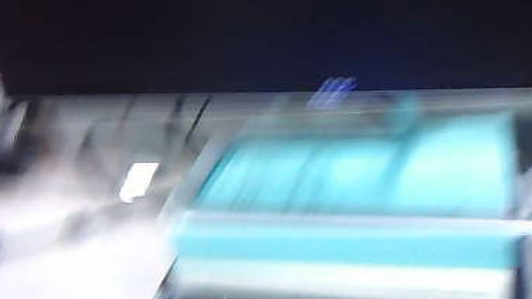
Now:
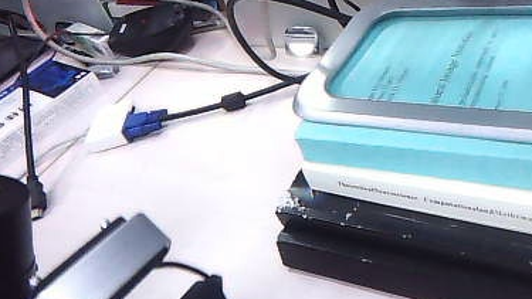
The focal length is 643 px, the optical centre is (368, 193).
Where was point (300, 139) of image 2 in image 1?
[178, 239]
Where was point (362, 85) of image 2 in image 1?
[224, 196]
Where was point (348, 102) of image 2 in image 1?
[216, 207]
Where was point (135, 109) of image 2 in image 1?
out of view
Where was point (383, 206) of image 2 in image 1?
[251, 293]
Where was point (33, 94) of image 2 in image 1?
out of view
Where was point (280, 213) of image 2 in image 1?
out of view
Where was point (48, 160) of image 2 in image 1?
out of view
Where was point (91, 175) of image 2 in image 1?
out of view
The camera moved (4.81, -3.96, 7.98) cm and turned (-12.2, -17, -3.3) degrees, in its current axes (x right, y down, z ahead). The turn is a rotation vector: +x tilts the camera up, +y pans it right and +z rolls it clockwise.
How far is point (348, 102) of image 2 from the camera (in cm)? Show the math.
Same point in image 1: (216, 207)
Lens distortion: small
Corrected for the turn = (216, 207) rotated by (12.2, 17, 3.3) degrees = (413, 66)
Disparity in x = 413 - 348 = 65 px
Pixels from centre = 413 - 368 = 45 px
Depth = (focal length * move right - pixels from centre * move ahead) / disparity = (643 * 4.81 - 45 * 7.98) / 65 = (3092.83 - 359.1) / 65 = 2733.73 / 65 = 42.1 cm
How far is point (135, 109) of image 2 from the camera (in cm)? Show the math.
Same point in image 1: out of view, so can't triangulate
Depth ~ 66.9 cm
